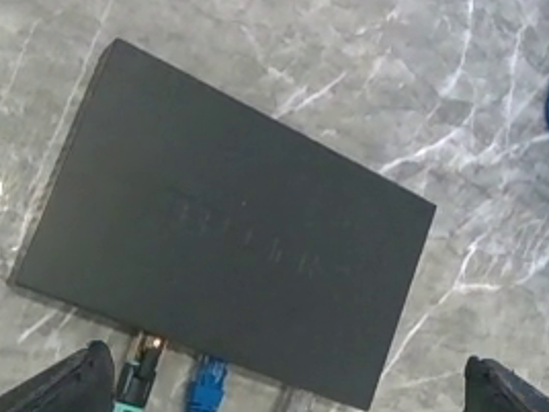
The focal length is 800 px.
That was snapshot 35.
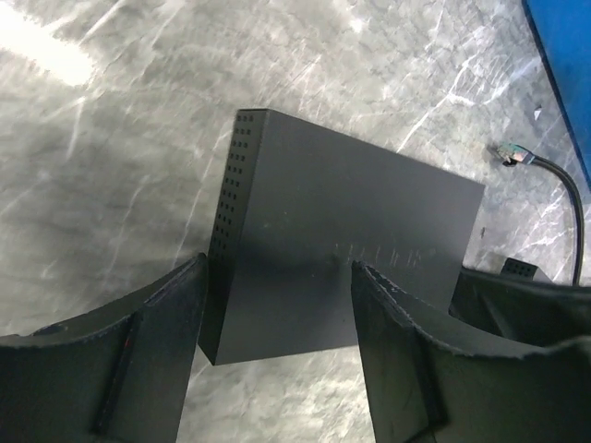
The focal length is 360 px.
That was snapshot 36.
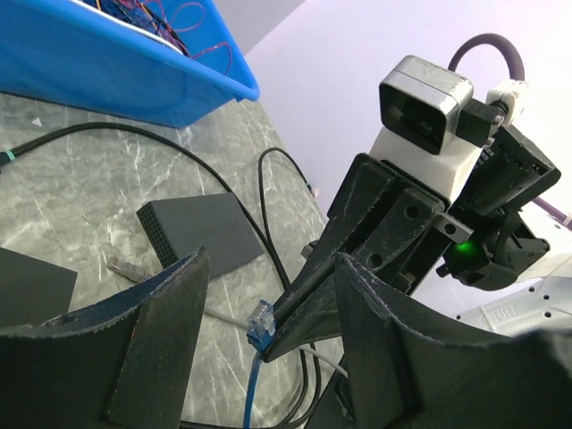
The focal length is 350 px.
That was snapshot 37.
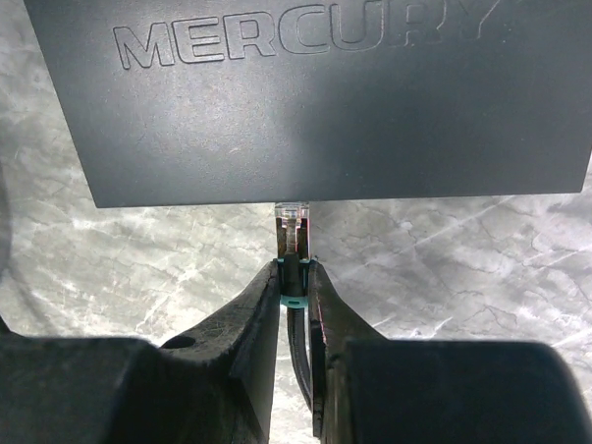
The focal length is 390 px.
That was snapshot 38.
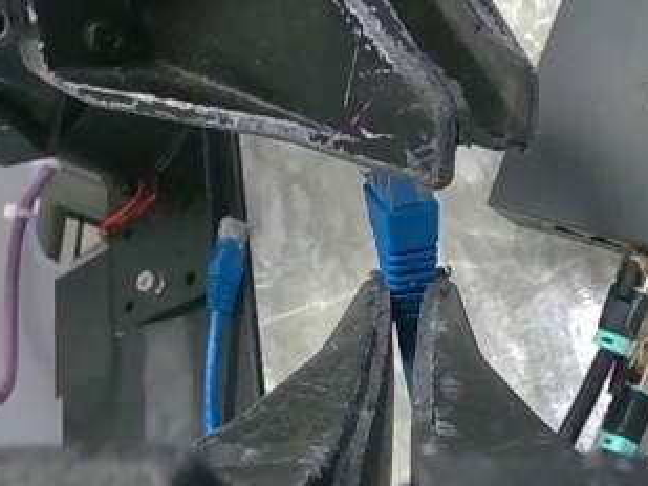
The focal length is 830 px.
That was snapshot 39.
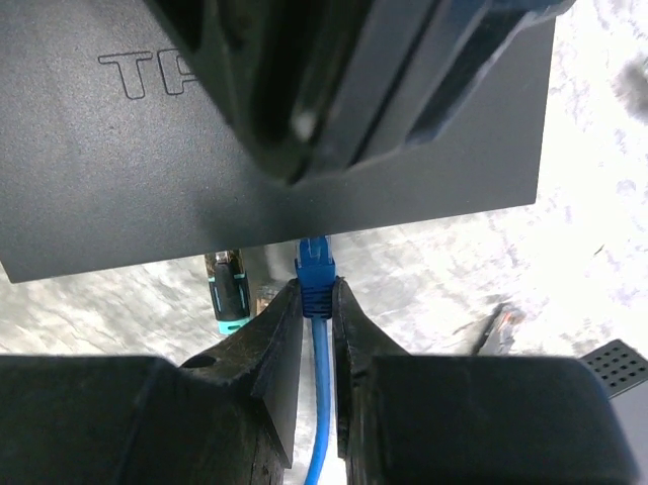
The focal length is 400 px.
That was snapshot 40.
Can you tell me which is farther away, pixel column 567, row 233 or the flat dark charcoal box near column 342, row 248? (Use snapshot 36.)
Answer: pixel column 567, row 233
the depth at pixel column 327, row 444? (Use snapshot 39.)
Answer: 7.8 cm
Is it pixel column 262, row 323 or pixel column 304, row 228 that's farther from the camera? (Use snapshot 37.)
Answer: pixel column 304, row 228
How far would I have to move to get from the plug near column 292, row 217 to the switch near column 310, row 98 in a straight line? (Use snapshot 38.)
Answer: 4.9 cm
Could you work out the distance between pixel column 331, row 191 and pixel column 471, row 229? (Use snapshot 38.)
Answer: 6.6 cm
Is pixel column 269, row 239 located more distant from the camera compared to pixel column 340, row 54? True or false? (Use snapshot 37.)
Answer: false
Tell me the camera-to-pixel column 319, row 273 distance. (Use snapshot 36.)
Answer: 15.9 cm
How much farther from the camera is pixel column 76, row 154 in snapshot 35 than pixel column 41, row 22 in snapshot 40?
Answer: 21.3 cm
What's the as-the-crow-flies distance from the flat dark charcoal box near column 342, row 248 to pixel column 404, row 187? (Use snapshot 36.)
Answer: 4.6 cm
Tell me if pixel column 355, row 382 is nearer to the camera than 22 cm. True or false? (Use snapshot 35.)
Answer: false
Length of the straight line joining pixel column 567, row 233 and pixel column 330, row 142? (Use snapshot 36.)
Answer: 37.6 cm
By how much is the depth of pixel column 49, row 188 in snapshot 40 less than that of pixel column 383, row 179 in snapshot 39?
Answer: 2.8 cm
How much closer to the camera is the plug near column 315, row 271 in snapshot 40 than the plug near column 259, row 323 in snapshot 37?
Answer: 2.2 cm
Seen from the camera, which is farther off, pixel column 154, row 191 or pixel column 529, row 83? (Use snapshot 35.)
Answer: pixel column 529, row 83
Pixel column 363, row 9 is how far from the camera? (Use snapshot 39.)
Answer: 10.9 cm
